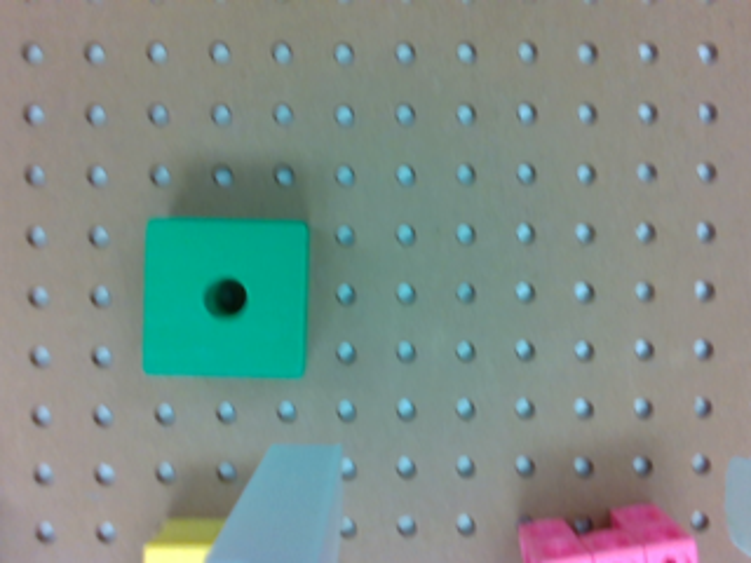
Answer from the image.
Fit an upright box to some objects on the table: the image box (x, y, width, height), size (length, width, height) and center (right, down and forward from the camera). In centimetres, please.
1. green cube block: [143, 218, 167, 160]; [6.0, 6.0, 3.1]; [-5.7, 0.5, 28.8] cm
2. pink plastic block: [610, 504, 64, 24]; [2.1, 0.4, 1.7]; [10.9, 9.7, 30.3] cm

